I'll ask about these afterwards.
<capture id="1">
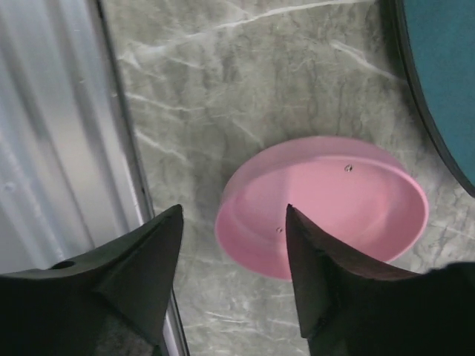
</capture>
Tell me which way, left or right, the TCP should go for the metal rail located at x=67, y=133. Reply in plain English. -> Confirmed: left.
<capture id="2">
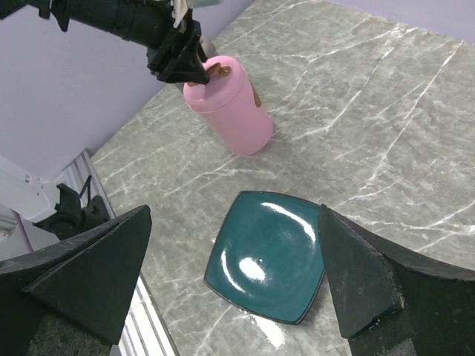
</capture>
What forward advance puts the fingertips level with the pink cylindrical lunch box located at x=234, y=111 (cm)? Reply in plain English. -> The pink cylindrical lunch box located at x=234, y=111: 30.7 centimetres.
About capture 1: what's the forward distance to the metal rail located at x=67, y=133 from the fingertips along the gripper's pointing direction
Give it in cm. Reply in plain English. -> 4.0 centimetres in the pointing direction.
